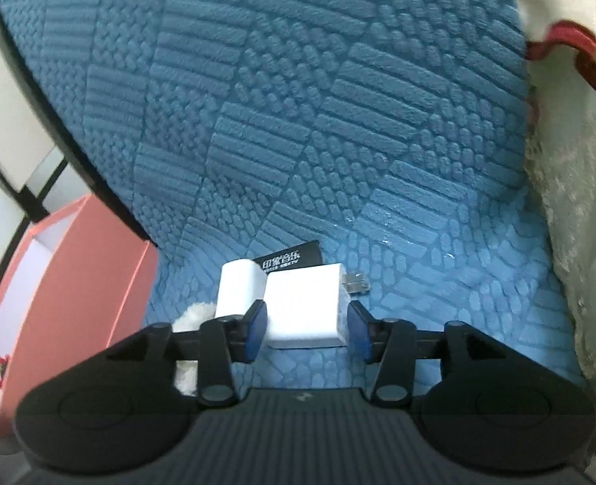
Q1. I'm trying to figure out if the spot at pixel (x=271, y=354) or the spot at pixel (x=491, y=292) is closer to the camera. Which? Format: JSON
A1. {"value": "spot at pixel (x=491, y=292)"}

Q2. Distance of the black card near (x=292, y=256) from the lens (cm)? Round it. Format: JSON
A2. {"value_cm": 23}

Q3. Is the spot at pixel (x=483, y=155) farther from the camera than the spot at pixel (x=187, y=268), or is it the other way around? Format: JSON
A3. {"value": "spot at pixel (x=187, y=268)"}

Q4. How far would I have to move to get from the spot at pixel (x=377, y=111) to the black card near (x=292, y=256) in a straight line (cm)? Round it. Format: JSON
A4. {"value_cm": 12}

Q5. What depth would a depth sensor at the camera report for the spot at pixel (x=158, y=106) (cm)? Round it. Format: JSON
A5. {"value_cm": 19}

